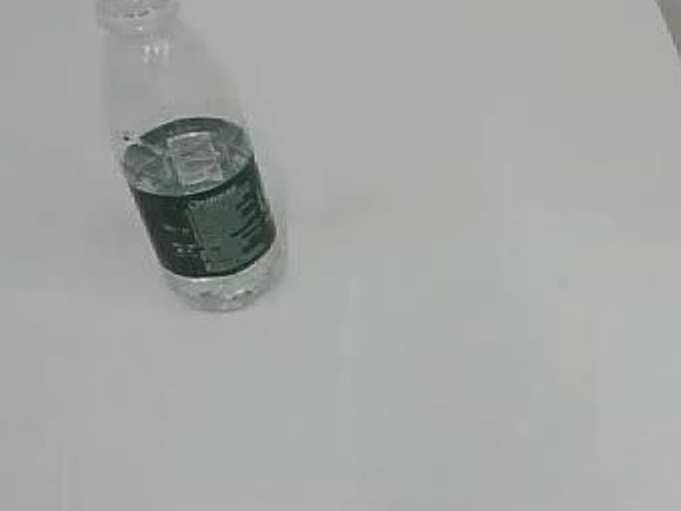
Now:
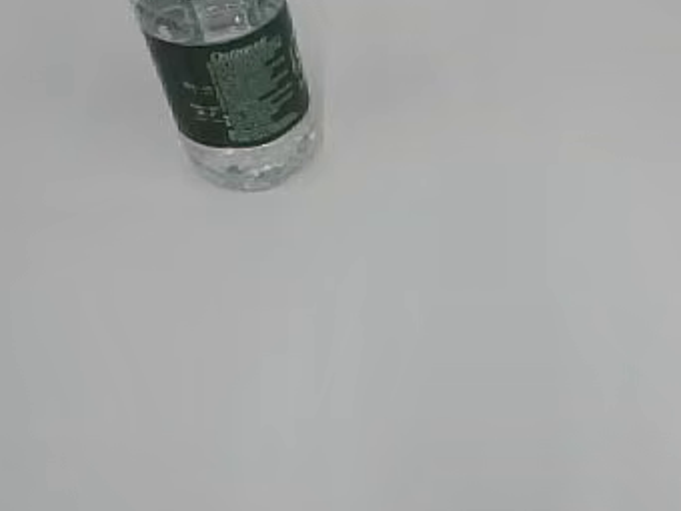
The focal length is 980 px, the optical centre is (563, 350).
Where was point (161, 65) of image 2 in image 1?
[144, 211]
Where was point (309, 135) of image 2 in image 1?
[276, 259]
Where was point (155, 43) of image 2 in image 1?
[138, 194]
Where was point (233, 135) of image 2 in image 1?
[209, 267]
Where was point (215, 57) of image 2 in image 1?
[192, 204]
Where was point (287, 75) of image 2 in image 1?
[255, 213]
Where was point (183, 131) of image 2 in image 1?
[163, 264]
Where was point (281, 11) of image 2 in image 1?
[249, 161]
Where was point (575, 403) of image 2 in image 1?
[519, 486]
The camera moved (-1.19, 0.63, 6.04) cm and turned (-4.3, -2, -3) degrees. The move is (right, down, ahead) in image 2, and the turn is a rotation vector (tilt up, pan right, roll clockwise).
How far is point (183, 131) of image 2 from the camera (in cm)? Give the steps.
Match in image 1: (163, 264)
Lens distortion: small
Corrected for the turn = (163, 264) rotated by (4.3, 2, 3) degrees = (205, 171)
Disparity in y = 171 − 131 = 40 px
Pixels from centre = 171 − 350 = -179 px
Depth = (focal length × move down − pixels from centre × move ahead) ÷ disparity = (980 × 0.63 − (-179) × 6.04) ÷ 40 = (617.4 − (-1081.16)) ÷ 40 = 1698.56 ÷ 40 = 42.5 cm
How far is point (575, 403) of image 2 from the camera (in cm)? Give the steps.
Match in image 1: (519, 486)
Lens distortion: small
Corrected for the turn = (519, 486) rotated by (4.3, 2, 3) degrees = (548, 410)
Disparity in x = 548 − 575 = -27 px
Pixels from centre = 548 − 563 = -15 px
Depth = (focal length × move right − pixels from centre × move ahead) ÷ disparity = (980 × (-1.19) − (-15) × 6.04) ÷ (-27) = (-1166.2 − (-90.6)) ÷ (-27) = -1075.6 ÷ (-27) = 39.8 cm
